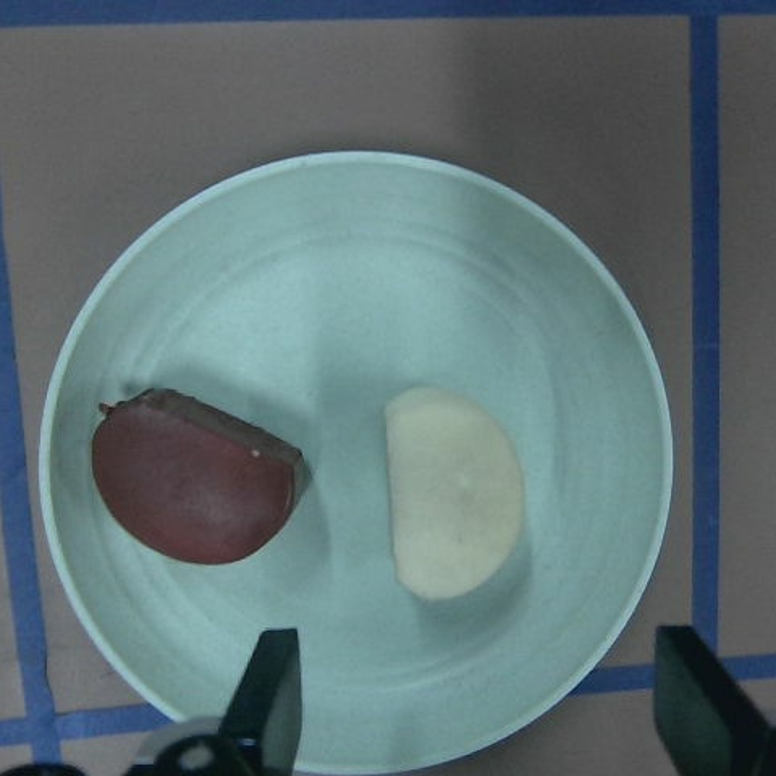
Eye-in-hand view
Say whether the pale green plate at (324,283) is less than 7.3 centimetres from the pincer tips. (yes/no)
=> No.
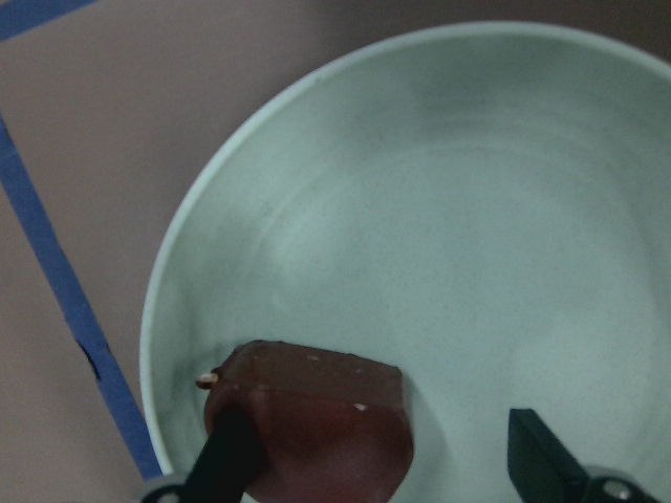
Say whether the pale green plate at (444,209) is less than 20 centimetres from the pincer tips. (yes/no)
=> Yes.
